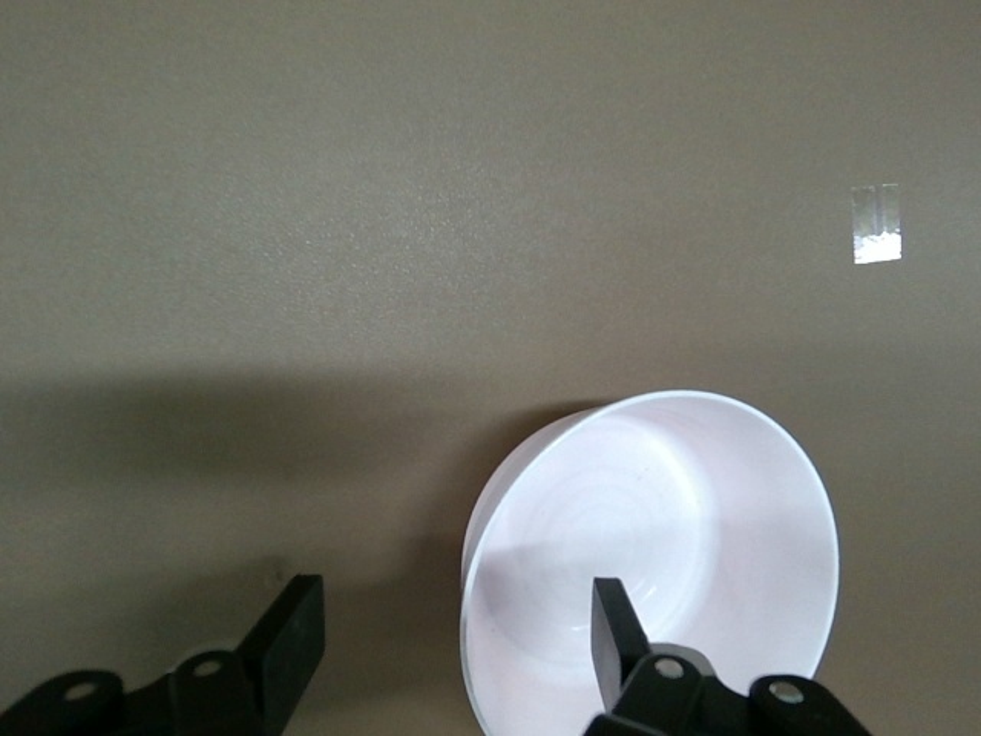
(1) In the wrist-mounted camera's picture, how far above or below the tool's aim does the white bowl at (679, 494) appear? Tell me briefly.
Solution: 0.015m up in the wrist view.
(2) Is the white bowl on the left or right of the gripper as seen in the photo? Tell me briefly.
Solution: Right, I think.
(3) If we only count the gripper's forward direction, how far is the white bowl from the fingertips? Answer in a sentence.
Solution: The white bowl is 0.049m ahead.
